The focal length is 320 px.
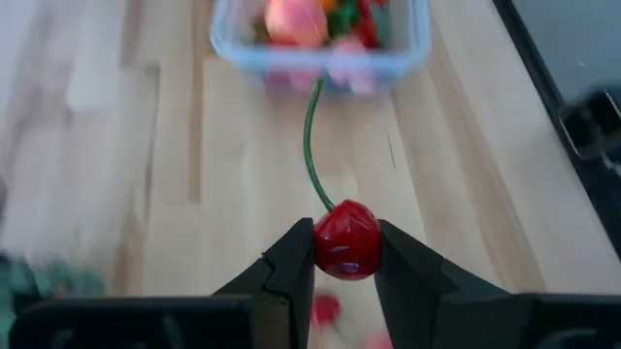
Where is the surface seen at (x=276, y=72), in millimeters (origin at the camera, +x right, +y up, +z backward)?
(-38, 106, -316)

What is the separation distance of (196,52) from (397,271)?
37.8 centimetres

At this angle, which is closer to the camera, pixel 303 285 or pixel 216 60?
pixel 303 285

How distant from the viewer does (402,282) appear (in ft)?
0.251

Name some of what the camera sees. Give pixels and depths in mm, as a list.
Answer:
- dark-red cherry (346, 237): 91 mm

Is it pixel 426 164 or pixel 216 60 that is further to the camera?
pixel 216 60

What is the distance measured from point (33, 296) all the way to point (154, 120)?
7.36 inches

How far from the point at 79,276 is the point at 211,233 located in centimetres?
11.0

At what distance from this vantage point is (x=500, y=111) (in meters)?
0.340

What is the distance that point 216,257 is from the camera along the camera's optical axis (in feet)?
0.880

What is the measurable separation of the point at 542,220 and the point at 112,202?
0.398 meters

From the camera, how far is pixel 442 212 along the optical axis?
0.947 feet

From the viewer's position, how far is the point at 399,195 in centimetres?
29.6

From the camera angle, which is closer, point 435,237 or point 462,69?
point 435,237

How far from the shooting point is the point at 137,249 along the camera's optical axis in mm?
269

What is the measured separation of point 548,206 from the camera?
292 mm

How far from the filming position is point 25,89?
343 mm

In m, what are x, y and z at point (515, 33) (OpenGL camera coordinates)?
(0.258, 0.184, -0.396)
